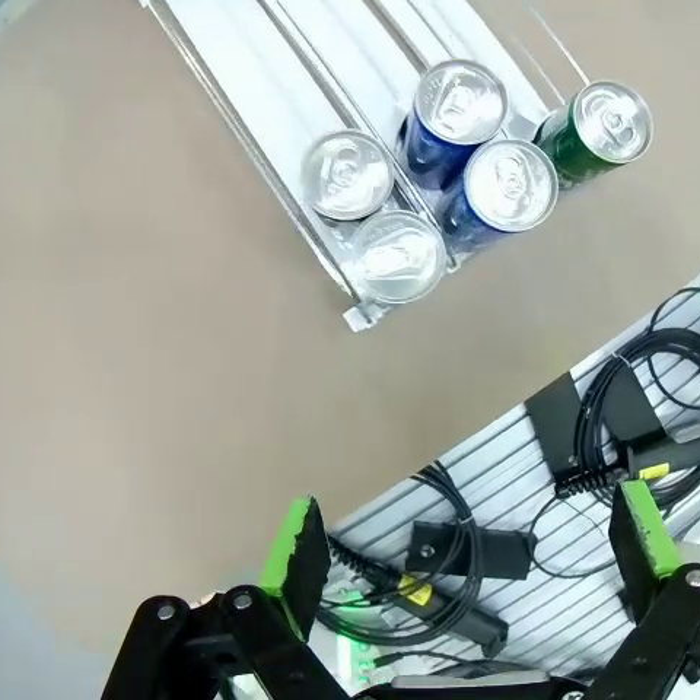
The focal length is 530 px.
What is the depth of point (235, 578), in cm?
42.8
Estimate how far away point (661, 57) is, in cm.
41.0
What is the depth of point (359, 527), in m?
0.586
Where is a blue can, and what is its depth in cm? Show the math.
Pixel: (505, 193)
Edge pixels: (478, 148), (512, 234)
Size in pixels = sqrt((512 - 478)^2 + (234 - 148)^2) = 92 px
True size: about 5.0 cm
Distance = focal length * true size / size in pixels = 530 * 5.0 / 92 = 28.8 cm
